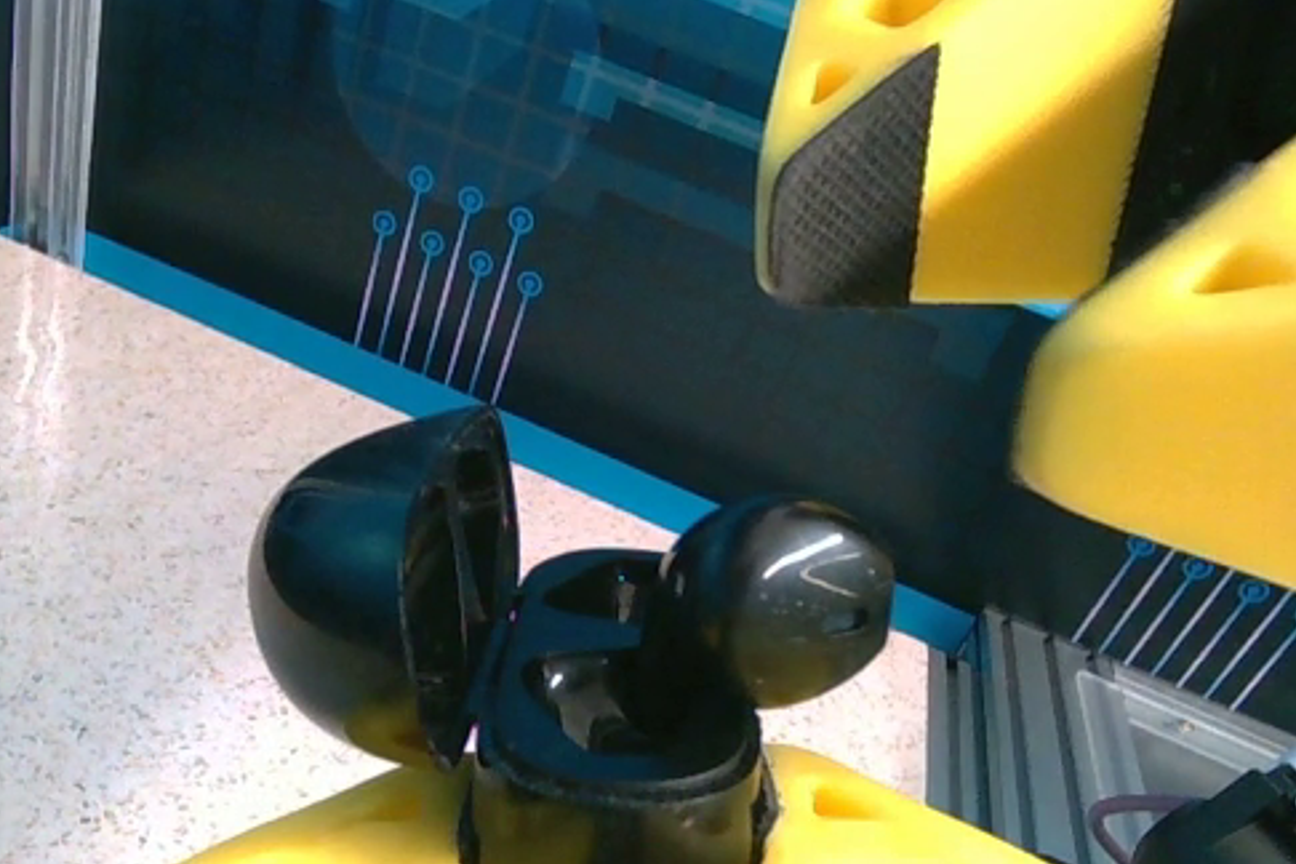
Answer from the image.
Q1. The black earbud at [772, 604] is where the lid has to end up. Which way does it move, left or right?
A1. right

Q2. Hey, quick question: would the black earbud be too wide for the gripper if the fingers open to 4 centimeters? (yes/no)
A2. no

